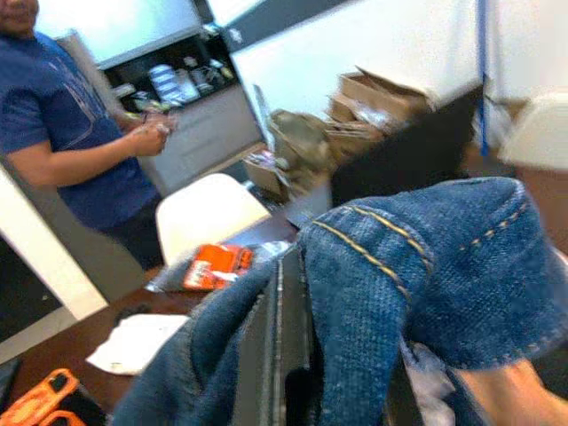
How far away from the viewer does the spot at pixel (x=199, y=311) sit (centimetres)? about 12.0 cm
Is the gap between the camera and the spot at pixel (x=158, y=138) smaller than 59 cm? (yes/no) no
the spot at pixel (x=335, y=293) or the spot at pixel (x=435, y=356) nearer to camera the spot at pixel (x=335, y=293)
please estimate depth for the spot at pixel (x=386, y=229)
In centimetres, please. about 8.2 cm
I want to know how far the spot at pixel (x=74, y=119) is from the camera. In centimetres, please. about 102.1 cm
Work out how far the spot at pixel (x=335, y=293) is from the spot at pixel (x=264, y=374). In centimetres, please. about 2.1 cm
